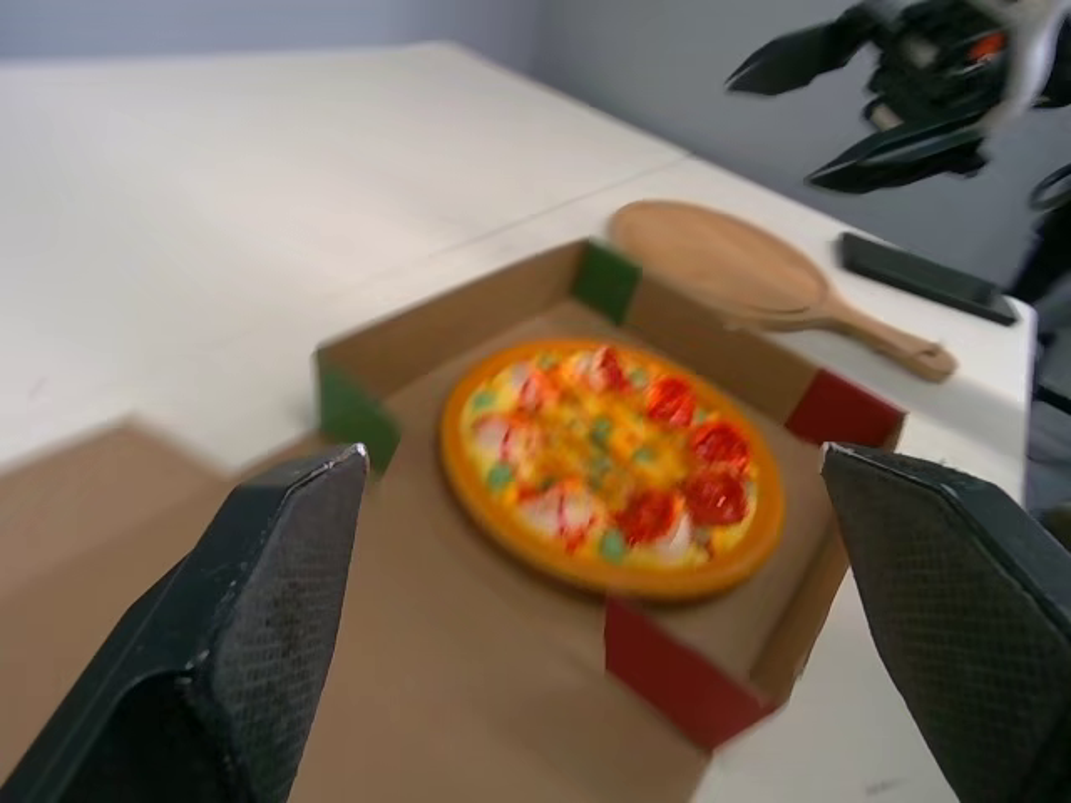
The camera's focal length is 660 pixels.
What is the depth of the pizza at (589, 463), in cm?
32.6
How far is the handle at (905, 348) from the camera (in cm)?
46.5
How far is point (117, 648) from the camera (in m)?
0.058
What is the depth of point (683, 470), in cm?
31.6
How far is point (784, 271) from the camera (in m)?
0.543
